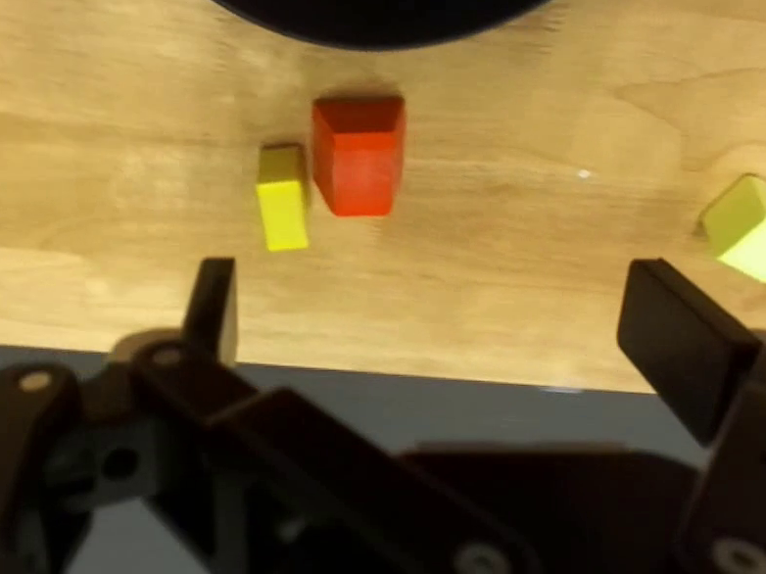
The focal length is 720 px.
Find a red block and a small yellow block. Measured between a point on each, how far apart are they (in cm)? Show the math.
Red block: pixel (359, 157), depth ≈ 28.4 cm
Small yellow block: pixel (282, 203), depth ≈ 30.1 cm
Gap across the image ≈ 3.6 cm
Depth gap = 30.1 - 28.4 = 1.7 cm
Straight-line distance = sqrt(gap across the image^2 + depth gap^2) = sqrt(3.6^2 + 1.7^2) = 4.0 cm
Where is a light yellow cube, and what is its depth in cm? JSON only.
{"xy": [760, 232], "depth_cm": 31.0}
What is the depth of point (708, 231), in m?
0.335
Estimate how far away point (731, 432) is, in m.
0.089
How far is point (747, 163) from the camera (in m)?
0.326
